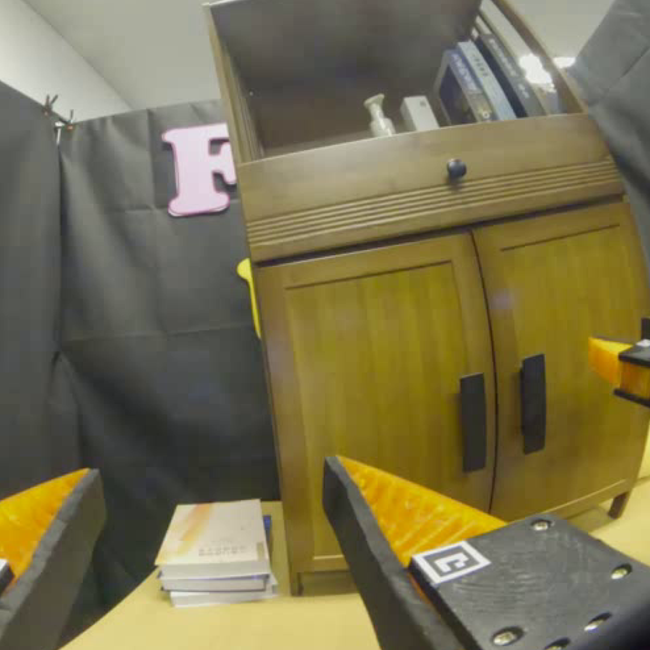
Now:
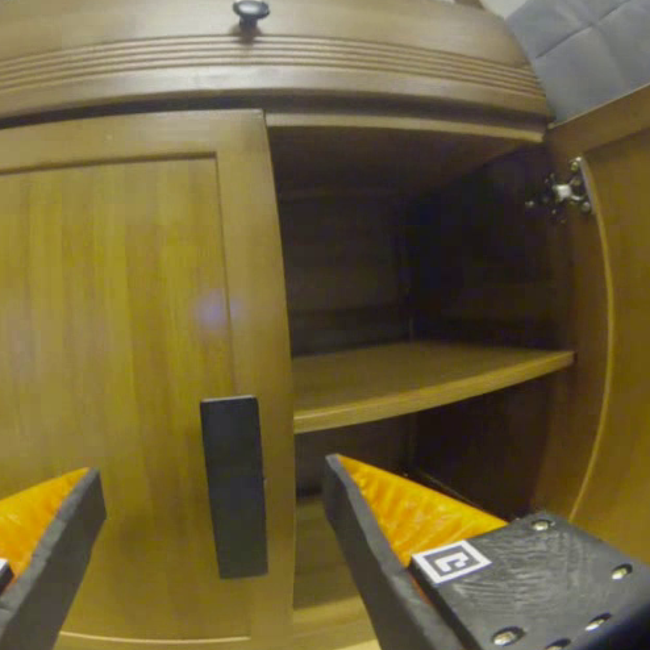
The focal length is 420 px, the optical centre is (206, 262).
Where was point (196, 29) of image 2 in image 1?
[427, 182]
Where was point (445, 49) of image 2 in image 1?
[560, 163]
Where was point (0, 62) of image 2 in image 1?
[320, 208]
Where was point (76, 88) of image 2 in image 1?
[375, 228]
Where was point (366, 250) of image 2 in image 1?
hidden
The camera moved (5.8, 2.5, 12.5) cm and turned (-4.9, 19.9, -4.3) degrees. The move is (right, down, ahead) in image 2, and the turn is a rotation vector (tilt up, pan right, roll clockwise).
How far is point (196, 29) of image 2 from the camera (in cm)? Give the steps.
Match in image 1: (427, 182)
Lens distortion: too large to triangulate
Depth by eye ≈ 12.9 cm
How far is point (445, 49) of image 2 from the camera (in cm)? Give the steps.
Match in image 1: (560, 163)
Lens distortion: too large to triangulate
Depth by eye ≈ 13.9 cm
